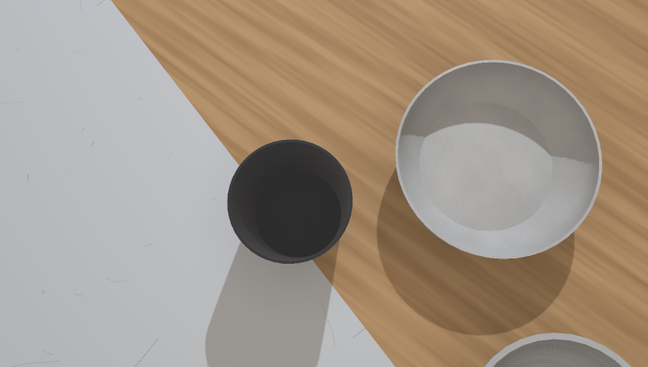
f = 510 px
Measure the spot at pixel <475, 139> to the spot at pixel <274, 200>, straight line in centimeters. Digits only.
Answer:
12
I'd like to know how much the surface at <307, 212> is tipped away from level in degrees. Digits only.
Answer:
0
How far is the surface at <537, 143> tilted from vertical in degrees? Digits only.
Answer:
90
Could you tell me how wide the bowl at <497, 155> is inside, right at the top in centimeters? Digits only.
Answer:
10
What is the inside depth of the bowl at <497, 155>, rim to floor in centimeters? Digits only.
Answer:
2
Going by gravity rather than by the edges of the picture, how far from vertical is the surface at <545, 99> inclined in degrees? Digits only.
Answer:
34
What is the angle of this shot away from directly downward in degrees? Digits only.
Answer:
11
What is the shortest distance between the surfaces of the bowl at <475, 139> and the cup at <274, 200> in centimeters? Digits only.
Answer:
3
